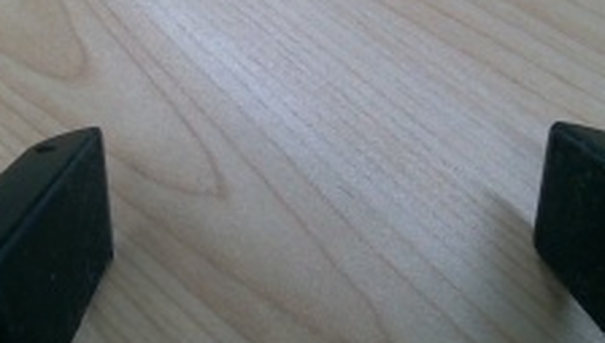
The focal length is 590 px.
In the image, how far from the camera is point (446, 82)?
127 mm

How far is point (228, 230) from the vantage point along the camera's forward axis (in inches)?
4.37

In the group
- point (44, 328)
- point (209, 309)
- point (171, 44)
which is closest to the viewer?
point (44, 328)

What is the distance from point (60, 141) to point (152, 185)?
3.2 centimetres

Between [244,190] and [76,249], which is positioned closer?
[76,249]

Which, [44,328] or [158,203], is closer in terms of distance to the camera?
[44,328]

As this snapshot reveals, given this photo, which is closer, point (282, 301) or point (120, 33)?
point (282, 301)

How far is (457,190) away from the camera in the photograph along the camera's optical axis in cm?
11.7

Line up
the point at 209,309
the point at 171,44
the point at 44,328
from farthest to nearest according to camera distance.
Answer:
the point at 171,44 > the point at 209,309 > the point at 44,328

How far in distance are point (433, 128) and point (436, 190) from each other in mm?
14

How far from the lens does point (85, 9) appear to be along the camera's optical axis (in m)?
0.129

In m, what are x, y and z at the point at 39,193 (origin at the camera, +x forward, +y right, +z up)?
(0.069, -0.032, -0.003)

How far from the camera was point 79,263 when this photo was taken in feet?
0.261

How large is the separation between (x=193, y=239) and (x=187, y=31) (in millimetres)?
48

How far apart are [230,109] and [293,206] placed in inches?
0.97

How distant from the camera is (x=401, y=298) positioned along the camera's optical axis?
108 mm

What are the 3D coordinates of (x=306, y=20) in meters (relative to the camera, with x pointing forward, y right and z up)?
(0.131, 0.001, 0.034)

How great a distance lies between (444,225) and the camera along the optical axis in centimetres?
11.4

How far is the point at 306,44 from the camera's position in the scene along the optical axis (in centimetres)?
12.8

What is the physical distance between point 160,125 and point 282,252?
3.6 cm

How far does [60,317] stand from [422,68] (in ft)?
0.288

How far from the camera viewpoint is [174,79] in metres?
0.123

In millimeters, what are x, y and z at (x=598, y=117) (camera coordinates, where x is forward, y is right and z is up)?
(126, 62, 12)
